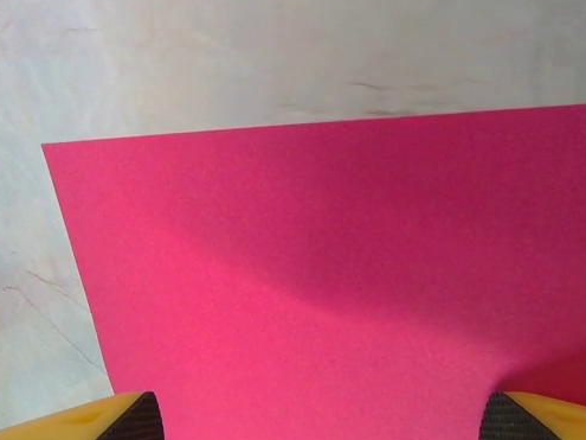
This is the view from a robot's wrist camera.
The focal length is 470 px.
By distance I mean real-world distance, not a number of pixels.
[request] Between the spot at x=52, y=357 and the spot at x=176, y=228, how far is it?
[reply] 11.1 centimetres
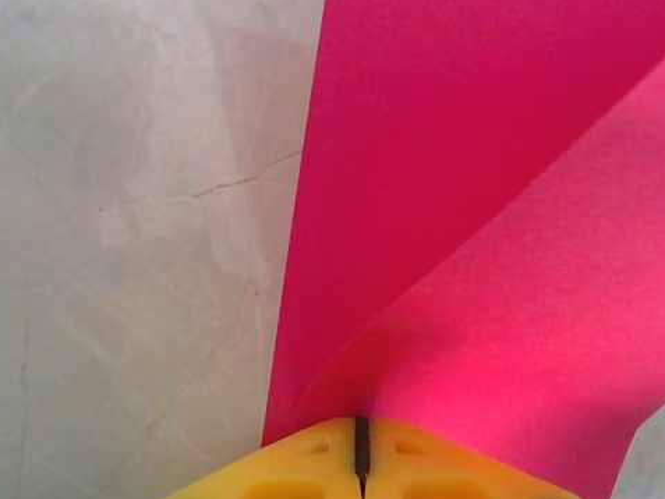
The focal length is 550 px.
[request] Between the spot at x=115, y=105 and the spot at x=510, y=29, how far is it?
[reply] 6.0 centimetres
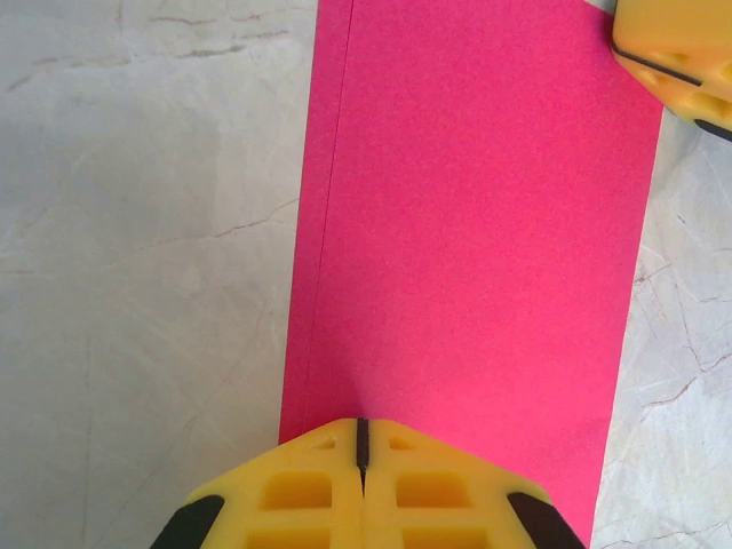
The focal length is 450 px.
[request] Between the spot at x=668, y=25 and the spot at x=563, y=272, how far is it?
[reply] 5.7 centimetres
